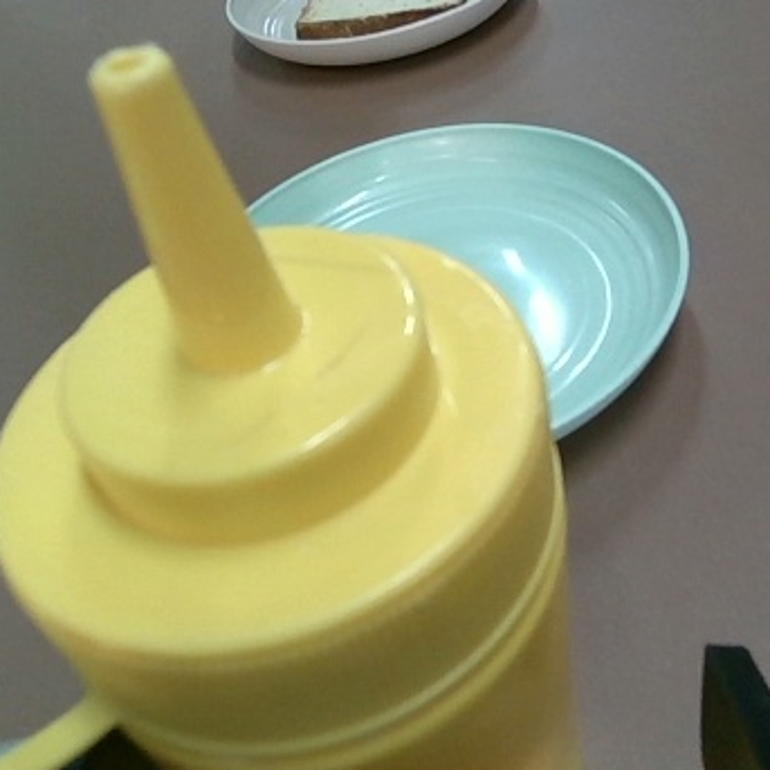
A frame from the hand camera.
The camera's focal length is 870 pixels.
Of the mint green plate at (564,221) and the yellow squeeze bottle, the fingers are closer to the yellow squeeze bottle.
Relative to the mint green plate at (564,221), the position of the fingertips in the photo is lower.
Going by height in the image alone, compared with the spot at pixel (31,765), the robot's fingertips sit higher.
